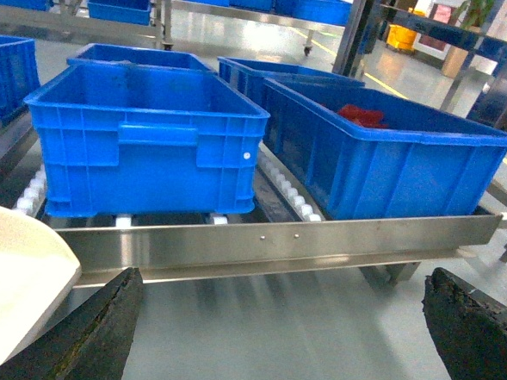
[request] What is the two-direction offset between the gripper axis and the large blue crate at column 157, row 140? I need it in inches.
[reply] You'd move 5.1 inches left and 3.0 inches down.
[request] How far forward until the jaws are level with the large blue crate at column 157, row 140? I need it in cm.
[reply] 36.8 centimeters in the pointing direction.
